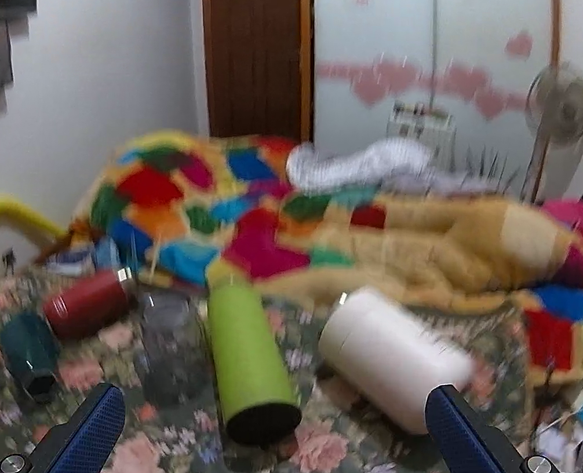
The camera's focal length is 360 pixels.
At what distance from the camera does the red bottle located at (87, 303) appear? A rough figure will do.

Roughly 0.4 meters

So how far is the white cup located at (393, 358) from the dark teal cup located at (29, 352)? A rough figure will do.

Roughly 0.4 meters

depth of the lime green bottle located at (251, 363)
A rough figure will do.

Roughly 0.3 meters

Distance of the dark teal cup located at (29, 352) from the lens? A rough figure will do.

Roughly 0.3 meters

